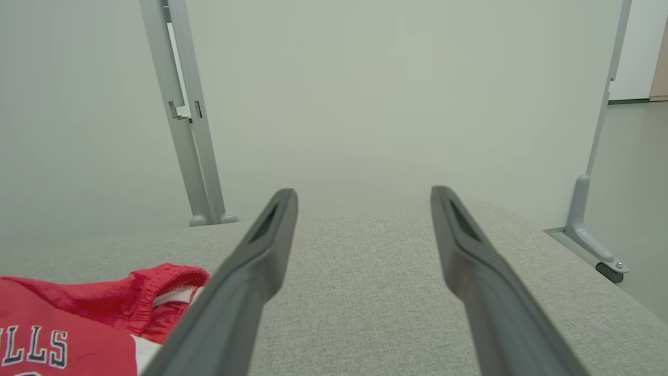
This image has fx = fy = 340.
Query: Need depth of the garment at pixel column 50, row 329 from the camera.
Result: About 9.0 inches
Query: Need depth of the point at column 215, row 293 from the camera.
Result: About 2.9 inches
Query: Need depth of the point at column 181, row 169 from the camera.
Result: About 30.1 inches
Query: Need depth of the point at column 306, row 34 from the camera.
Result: About 26.4 inches
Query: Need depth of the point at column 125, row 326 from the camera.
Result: About 11.4 inches
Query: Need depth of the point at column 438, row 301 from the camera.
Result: About 12.8 inches
